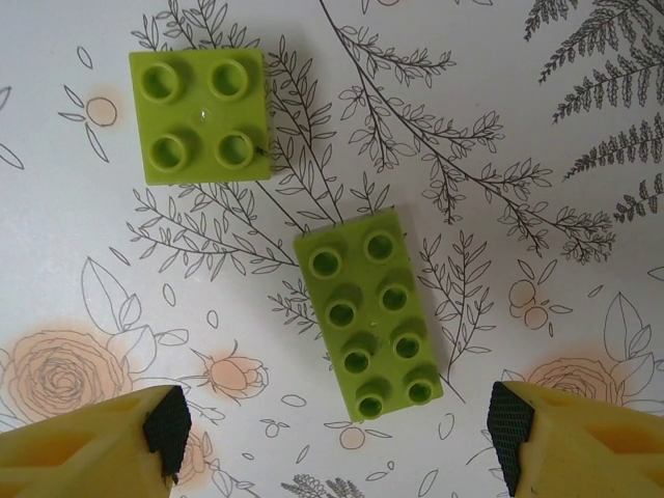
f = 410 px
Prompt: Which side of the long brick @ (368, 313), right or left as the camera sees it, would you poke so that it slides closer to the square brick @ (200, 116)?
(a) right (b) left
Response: a

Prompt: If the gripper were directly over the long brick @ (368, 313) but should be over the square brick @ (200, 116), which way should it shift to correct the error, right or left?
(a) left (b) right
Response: a

